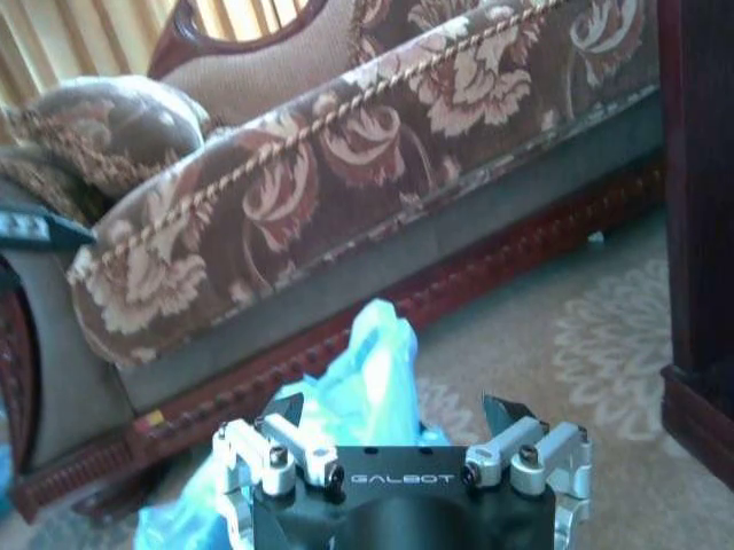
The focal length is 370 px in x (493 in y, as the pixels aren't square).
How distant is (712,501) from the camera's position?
428mm

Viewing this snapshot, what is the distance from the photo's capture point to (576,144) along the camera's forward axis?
29.71 inches

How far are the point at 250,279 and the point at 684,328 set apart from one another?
24.28 inches

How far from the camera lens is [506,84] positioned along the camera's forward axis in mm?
632

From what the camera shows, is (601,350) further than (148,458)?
No

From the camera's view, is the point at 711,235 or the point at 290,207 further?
the point at 290,207

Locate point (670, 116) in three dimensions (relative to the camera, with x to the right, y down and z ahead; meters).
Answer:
(0.320, -0.132, 0.395)

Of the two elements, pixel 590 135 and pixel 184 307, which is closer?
pixel 184 307

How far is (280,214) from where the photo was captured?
2.055 feet

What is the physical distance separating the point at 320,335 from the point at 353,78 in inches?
14.75

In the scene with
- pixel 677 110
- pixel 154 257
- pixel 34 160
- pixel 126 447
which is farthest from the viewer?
pixel 126 447

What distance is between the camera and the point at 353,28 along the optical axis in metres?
1.182

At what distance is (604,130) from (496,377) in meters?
0.443

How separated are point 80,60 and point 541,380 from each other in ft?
8.050

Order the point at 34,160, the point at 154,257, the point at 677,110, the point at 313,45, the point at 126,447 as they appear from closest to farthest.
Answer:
the point at 677,110 < the point at 154,257 < the point at 34,160 < the point at 126,447 < the point at 313,45

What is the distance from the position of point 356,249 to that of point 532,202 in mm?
394

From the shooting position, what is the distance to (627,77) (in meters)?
0.652

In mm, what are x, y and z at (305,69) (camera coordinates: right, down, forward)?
(-245, -599, 1396)

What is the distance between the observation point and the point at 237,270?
2.069ft

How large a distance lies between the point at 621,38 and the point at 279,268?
66.5 cm

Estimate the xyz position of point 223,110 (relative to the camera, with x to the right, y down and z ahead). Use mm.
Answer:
(-546, -475, 1373)

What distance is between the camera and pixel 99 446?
0.748m

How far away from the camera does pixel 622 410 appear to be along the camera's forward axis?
0.558m
